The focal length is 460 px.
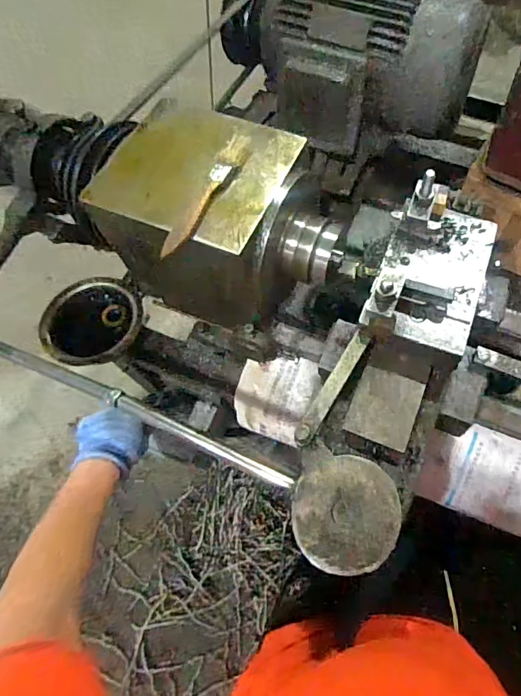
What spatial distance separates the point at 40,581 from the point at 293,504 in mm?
223

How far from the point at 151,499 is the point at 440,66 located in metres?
1.221

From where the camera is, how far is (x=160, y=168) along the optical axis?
47.9 centimetres

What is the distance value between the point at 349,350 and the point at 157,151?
287 mm

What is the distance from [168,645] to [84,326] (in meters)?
0.890

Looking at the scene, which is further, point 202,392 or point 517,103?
point 202,392

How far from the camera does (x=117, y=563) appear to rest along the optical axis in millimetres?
1316

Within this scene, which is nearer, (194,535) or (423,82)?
(423,82)

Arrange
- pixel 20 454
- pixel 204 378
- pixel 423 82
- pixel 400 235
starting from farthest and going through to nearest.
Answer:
1. pixel 20 454
2. pixel 204 378
3. pixel 423 82
4. pixel 400 235

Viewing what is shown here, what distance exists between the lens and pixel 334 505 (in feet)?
1.453

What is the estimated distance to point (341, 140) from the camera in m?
0.613

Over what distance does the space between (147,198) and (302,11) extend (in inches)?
15.81

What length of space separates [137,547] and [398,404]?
41.49 inches

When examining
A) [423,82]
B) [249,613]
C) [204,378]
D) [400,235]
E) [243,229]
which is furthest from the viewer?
[249,613]

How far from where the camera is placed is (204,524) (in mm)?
1277

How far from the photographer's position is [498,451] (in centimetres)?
55.7

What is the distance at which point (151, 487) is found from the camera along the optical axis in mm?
1367

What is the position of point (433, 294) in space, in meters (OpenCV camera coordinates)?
(0.184, -0.056, 0.456)

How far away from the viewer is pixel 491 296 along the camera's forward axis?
0.518 m

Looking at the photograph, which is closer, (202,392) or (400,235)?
(400,235)

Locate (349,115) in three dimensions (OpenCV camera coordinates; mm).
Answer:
(124, -316, 590)

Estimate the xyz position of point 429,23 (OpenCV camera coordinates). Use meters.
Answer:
(0.222, -0.423, 0.535)

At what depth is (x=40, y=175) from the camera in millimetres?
567
